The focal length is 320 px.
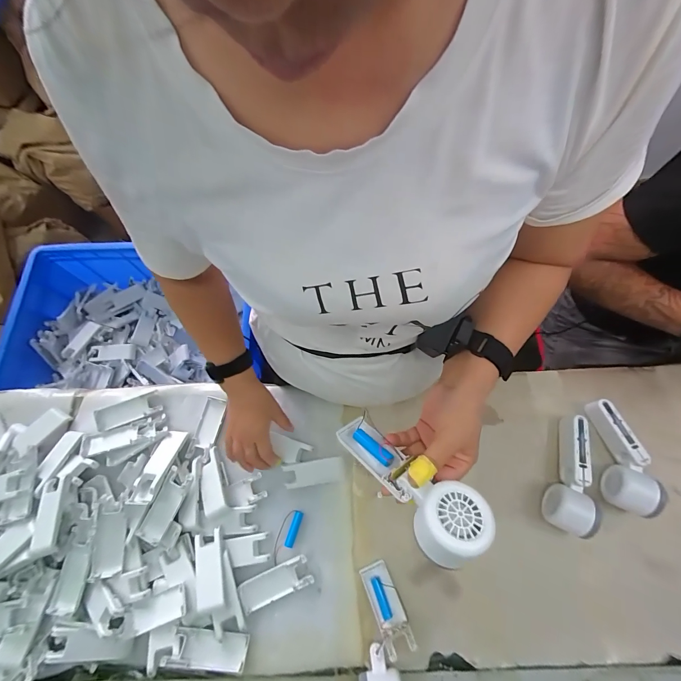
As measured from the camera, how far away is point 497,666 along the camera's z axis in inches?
16.92

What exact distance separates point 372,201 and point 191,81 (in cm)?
12.1

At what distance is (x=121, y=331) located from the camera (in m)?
0.785

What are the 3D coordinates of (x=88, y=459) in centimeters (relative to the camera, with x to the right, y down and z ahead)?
(-39.3, 18.5, 50.6)

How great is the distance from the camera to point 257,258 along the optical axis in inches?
9.23

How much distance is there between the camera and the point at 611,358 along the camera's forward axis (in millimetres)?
707

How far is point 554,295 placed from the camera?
0.345 meters

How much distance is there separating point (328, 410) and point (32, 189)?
4.821 ft

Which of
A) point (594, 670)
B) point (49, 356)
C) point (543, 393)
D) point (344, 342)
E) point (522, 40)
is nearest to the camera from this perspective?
point (522, 40)

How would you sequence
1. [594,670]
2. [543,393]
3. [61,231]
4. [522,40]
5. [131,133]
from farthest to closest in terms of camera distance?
1. [61,231]
2. [543,393]
3. [594,670]
4. [131,133]
5. [522,40]

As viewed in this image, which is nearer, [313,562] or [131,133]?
[131,133]

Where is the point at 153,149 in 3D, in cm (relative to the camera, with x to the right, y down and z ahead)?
(-11.7, -11.9, 20.3)

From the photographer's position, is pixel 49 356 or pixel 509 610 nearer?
pixel 509 610

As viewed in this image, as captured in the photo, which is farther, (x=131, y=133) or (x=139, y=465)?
(x=139, y=465)

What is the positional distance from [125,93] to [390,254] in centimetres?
18.4

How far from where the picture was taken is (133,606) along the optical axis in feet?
1.434

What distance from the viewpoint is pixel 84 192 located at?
4.132 feet

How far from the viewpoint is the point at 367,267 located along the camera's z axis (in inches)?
9.19

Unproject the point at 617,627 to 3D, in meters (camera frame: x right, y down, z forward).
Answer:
(0.371, 0.385, 0.436)

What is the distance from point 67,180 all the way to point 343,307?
1514 mm

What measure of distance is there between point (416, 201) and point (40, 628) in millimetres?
684

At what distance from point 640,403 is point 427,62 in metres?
0.650

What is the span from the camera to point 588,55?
0.546 ft
